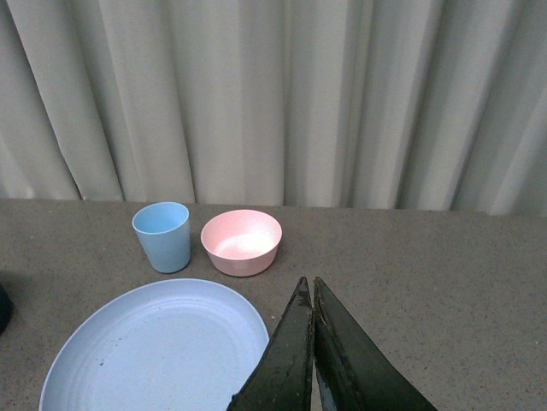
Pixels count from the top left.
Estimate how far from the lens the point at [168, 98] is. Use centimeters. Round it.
55
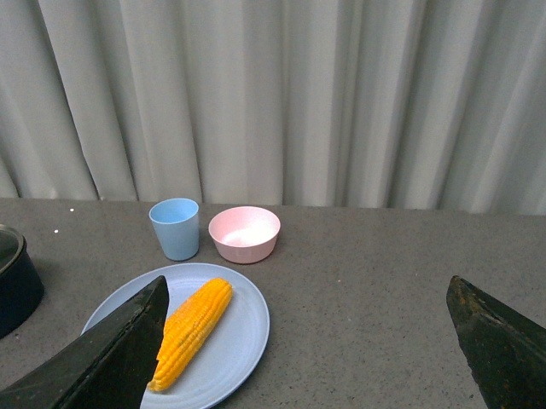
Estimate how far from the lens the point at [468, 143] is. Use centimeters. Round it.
67
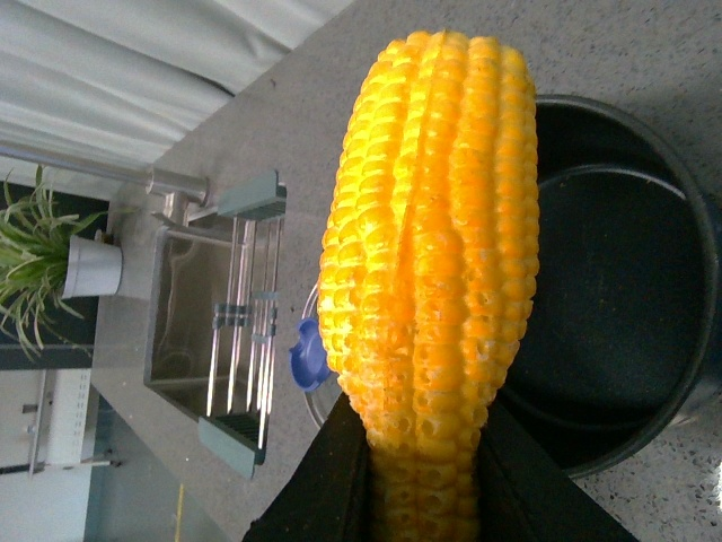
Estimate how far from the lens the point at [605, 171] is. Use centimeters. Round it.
25
